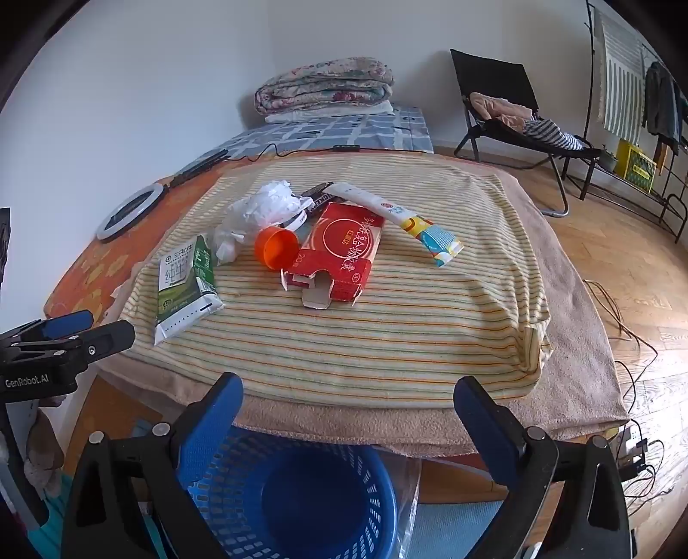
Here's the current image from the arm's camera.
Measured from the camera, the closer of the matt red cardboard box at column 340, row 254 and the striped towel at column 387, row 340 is the striped towel.
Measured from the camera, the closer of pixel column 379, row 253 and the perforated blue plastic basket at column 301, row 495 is pixel column 379, row 253.
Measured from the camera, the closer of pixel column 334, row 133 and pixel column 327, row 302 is pixel column 327, row 302.
